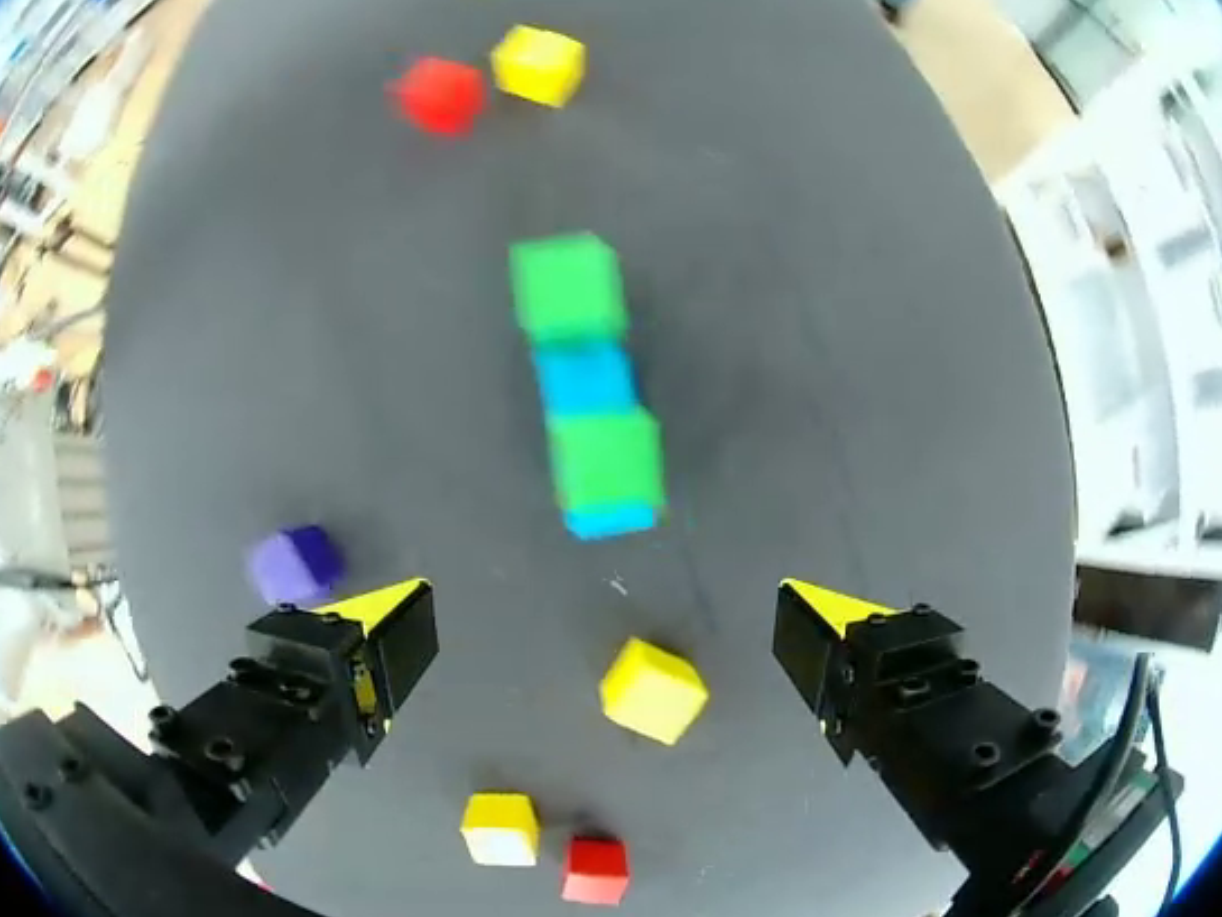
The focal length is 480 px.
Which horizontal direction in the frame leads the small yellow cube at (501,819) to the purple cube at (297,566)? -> left
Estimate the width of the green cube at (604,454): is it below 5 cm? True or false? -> true
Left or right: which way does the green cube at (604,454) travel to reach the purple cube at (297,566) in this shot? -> left
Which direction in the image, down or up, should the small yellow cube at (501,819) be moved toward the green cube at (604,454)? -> up
